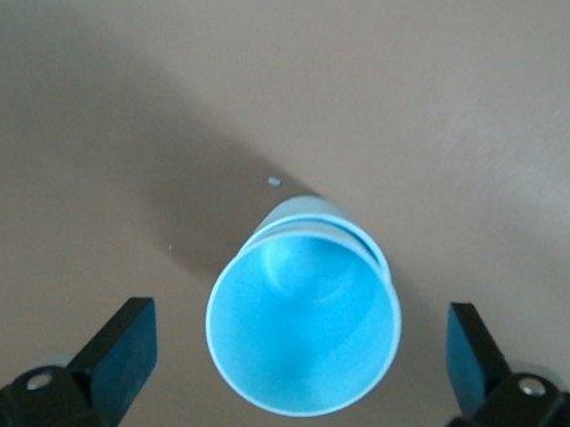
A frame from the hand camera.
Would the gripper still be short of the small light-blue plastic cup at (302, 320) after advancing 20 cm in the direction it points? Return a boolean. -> False
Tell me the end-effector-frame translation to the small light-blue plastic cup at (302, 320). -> 0.7 cm to the left, 4.5 cm down and 10.2 cm forward
